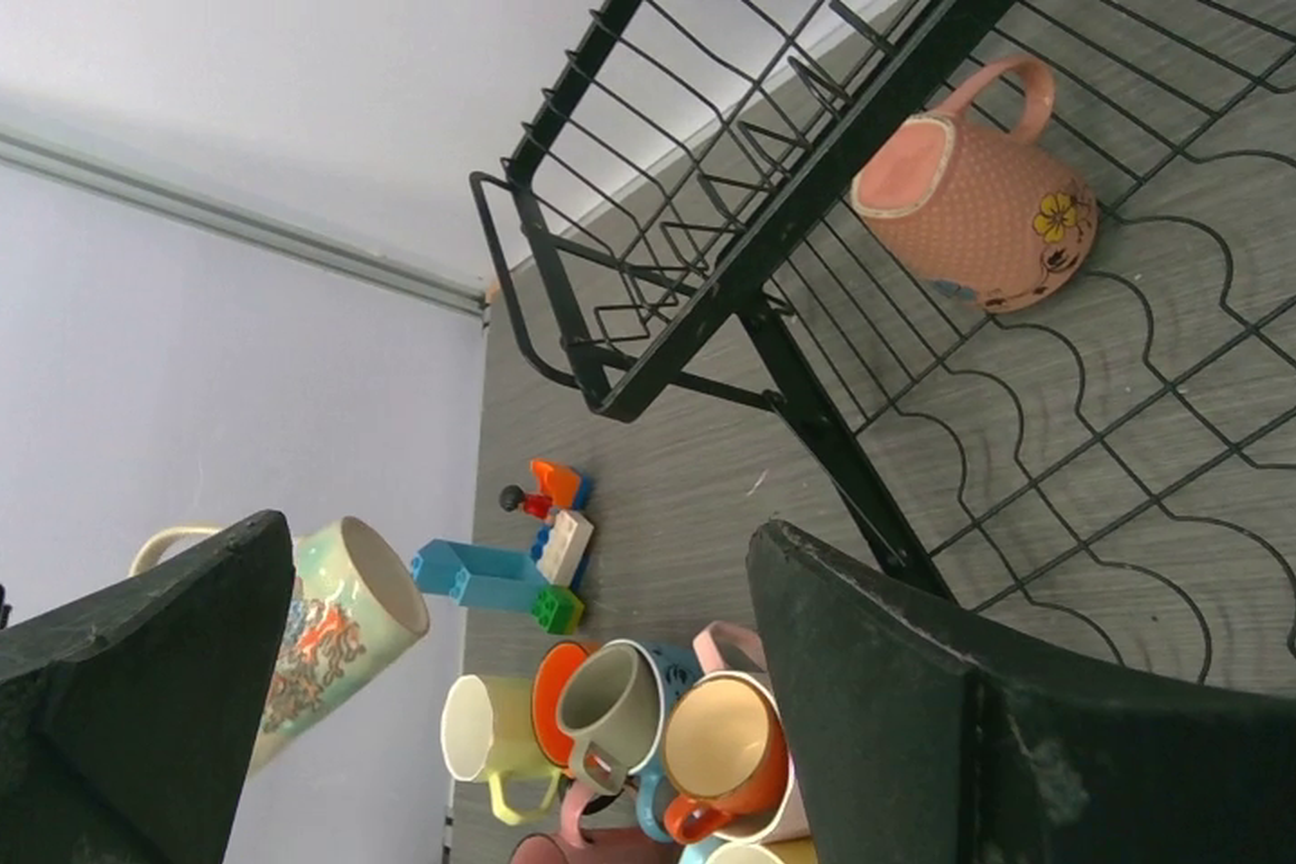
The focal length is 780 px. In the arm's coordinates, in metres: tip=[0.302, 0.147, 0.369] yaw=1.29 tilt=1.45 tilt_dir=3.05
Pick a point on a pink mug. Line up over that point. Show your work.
Pink mug: at (972, 202)
Going straight down, the gripper lands at: (1227, 694)
Error right in the image: about 0.008 m (as if seen from straight overhead; perspective puts the point's pixel left of the landing spot)
Error up in the image: about 0.205 m
Image right, in the arm's axes = (cos(yaw), sin(yaw)) = (cos(1.29), sin(1.29)) = (0.277, 0.961)
Image up, in the arm's axes = (-sin(yaw), cos(yaw)) = (-0.961, 0.277)
Move = error right * image right + error up * image up = 0.008 * (0.277, 0.961) + 0.205 * (-0.961, 0.277) = (-0.195, 0.064) m
Target = tip + move = (0.302, 0.147) + (-0.195, 0.064) = (0.107, 0.211) m
Length of the move = sqrt((-0.195)^2 + 0.064^2) = 0.205 m
Lined up before the move (within 0.02 m)? 0.205 >= 0.02, so no
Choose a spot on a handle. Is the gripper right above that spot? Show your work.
Handle: at (1024, 64)
Going straight down, the gripper lands at: (1227, 694)
Error right in the image: about 0.042 m (as if seen from straight overhead; perspective puts the point's pixel left of the landing spot)
Error up in the image: about 0.285 m
Image right, in the arm's axes = (cos(yaw), sin(yaw)) = (cos(1.29), sin(1.29)) = (0.277, 0.961)
Image up, in the arm's axes = (-sin(yaw), cos(yaw)) = (-0.961, 0.277)
Move = error right * image right + error up * image up = 0.042 * (0.277, 0.961) + 0.285 * (-0.961, 0.277) = (-0.262, 0.119) m
Target = tip + move = (0.302, 0.147) + (-0.262, 0.119) = (0.040, 0.266) m
Length of the move = sqrt((-0.262)^2 + 0.119^2) = 0.288 m
Lined up (within 0.02 m)? 0.288 >= 0.02, so no
